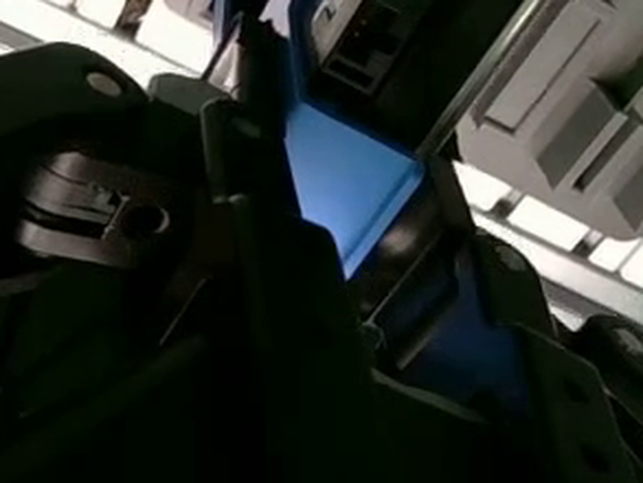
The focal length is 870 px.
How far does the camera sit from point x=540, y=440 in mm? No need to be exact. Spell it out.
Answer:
Eighty-seven millimetres
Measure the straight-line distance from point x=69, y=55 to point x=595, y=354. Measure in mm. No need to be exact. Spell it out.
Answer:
Seventy-nine millimetres
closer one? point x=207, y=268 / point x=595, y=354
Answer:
Point x=207, y=268
